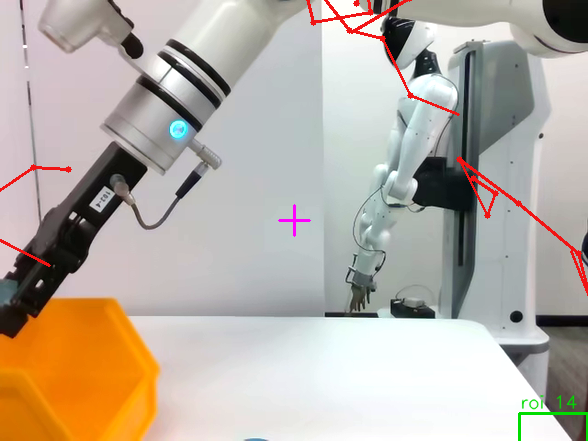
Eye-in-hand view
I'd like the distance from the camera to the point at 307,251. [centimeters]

The camera is separated from the point at 307,251 by 79.0 centimetres.

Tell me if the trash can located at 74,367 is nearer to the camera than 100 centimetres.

Yes.

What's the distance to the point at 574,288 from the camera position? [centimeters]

The z-distance from the camera to the point at 574,288 is 275.4 centimetres.

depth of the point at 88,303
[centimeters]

Measured from the camera, the point at 88,303 is 45.4 centimetres away.

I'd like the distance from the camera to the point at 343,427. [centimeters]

The distance between the lens and the point at 343,427 is 48.4 centimetres.

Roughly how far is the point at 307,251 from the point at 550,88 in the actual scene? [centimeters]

Going straight from the point at 307,251 to the point at 550,88 covers 224.1 centimetres.

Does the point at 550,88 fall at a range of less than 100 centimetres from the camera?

No.

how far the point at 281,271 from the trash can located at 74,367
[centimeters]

Taking depth into account, the point at 281,271 and the trash can located at 74,367 are 37.5 centimetres apart.

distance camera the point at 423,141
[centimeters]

The estimated depth of the point at 423,141 from the camera is 182.6 centimetres.

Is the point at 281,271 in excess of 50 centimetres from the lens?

Yes.

